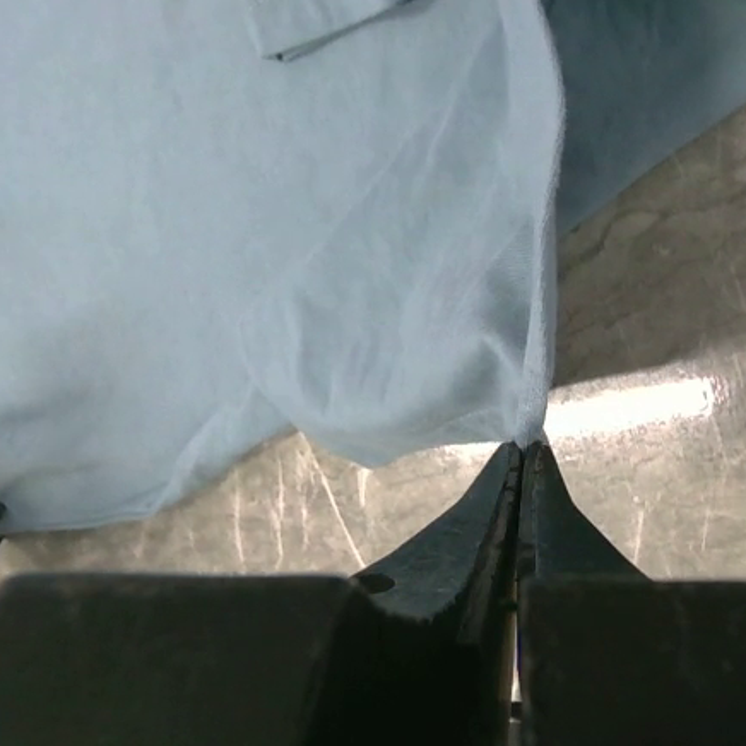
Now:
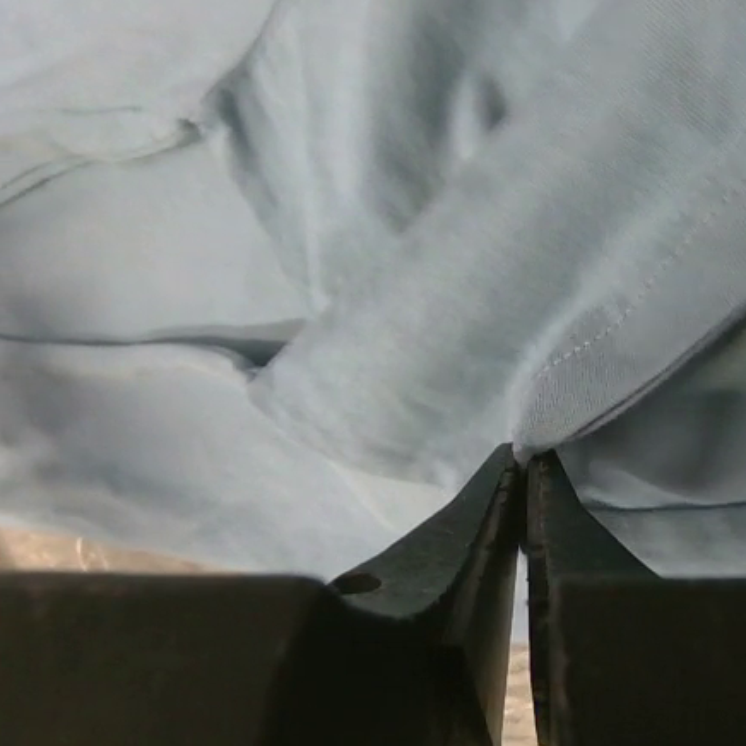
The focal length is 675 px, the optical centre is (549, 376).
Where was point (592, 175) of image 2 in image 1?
out of view
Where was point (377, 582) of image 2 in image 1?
on the gripper
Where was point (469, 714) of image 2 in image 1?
on the gripper
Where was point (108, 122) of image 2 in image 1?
out of view
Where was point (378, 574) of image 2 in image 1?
on the gripper
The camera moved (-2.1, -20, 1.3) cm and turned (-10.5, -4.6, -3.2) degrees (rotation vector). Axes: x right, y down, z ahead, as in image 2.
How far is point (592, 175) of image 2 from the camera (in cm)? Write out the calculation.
In image 1: out of view, so can't triangulate
Depth ≈ 13.7 cm
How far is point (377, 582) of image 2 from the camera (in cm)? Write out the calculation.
In image 1: it moves with the camera, so can't triangulate
Depth ≈ 7.4 cm
